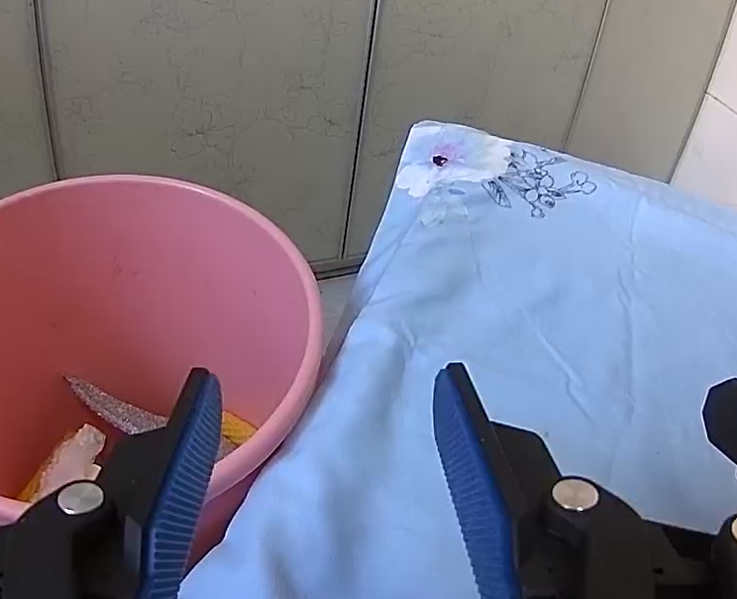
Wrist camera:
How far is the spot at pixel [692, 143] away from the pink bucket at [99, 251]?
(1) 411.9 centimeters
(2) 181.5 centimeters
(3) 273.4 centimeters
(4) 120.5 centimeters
(4)
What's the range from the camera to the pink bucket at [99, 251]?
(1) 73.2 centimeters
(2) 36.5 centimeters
(2)
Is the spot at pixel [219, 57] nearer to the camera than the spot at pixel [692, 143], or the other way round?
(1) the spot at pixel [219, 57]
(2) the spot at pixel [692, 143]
(1)
